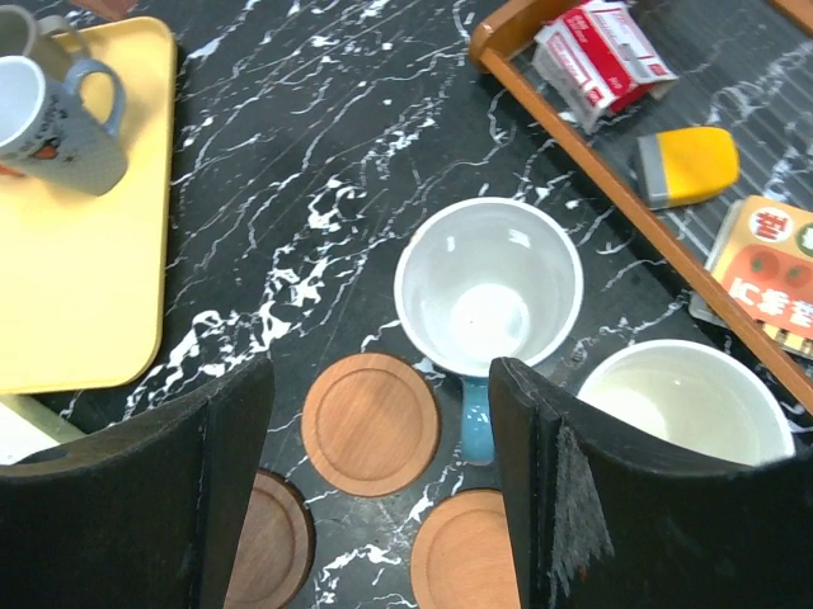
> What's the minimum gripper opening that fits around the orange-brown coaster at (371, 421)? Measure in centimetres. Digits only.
8.9
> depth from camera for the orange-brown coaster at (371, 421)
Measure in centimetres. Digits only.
31.6
